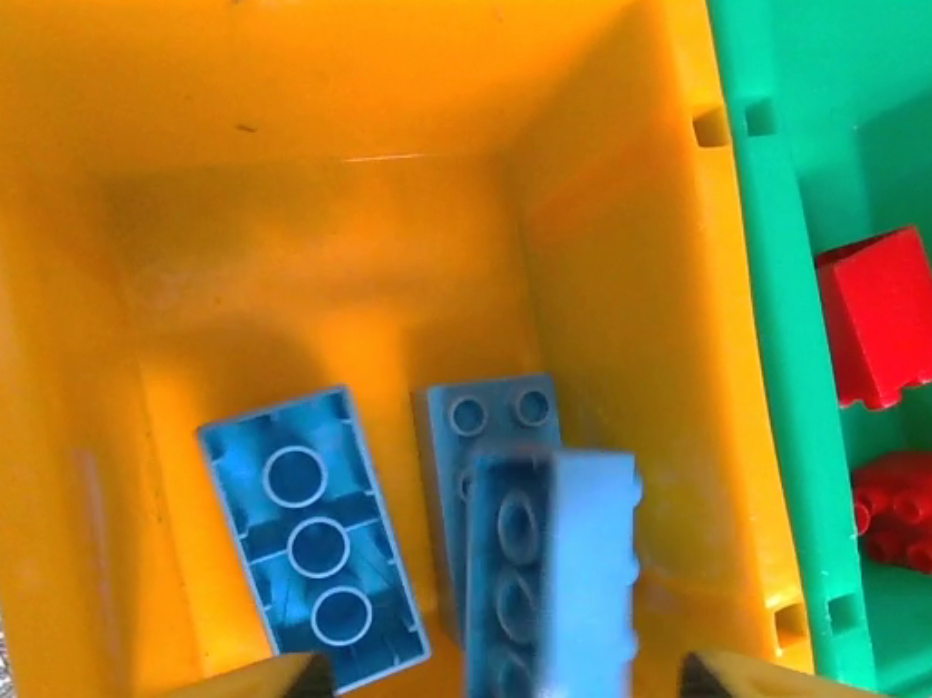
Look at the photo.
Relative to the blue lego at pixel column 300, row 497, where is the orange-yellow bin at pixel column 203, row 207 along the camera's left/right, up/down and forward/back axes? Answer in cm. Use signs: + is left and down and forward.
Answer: 2.8, -6.6, 2.0
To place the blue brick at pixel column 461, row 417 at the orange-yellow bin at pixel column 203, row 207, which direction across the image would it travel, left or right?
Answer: left
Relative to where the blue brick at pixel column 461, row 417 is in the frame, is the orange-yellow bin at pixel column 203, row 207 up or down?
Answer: up
